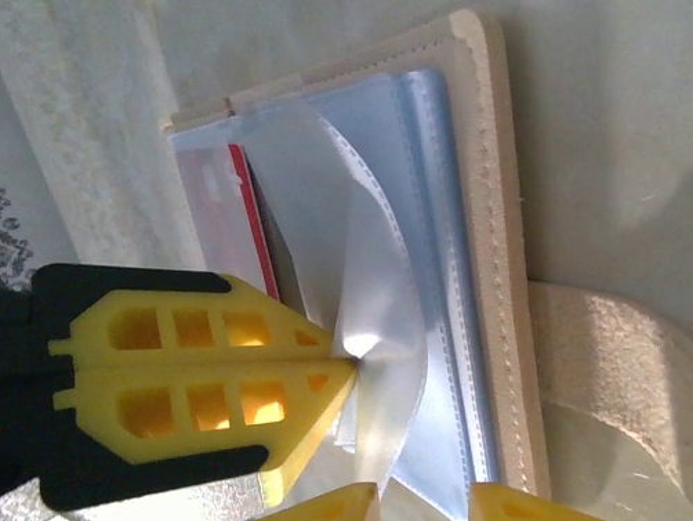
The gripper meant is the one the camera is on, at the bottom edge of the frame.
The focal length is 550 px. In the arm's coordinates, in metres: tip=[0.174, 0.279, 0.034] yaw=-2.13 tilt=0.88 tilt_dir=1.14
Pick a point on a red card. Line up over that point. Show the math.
Red card: at (245, 216)
Where the gripper would land: (504, 452)
Error right in the picture ≈ -0.101 m
Error up in the picture ≈ 0.017 m
Picture right, in the arm's axes = (cos(yaw), sin(yaw)) = (cos(-2.13), sin(-2.13)) = (-0.531, -0.848)
Picture up, in the arm's axes = (-sin(yaw), cos(yaw)) = (0.848, -0.531)
Move = error right × picture right + error up × picture up = -0.101 × (-0.531, -0.848) + 0.017 × (0.848, -0.531) = (0.068, 0.077) m
New position = tip + move = (0.174, 0.279) + (0.068, 0.077) = (0.242, 0.356) m
Length of the move = √(0.068² + 0.077²) = 0.103 m
Lined up to begin with (within 0.02 m)? 0.103 ≥ 0.02, so no
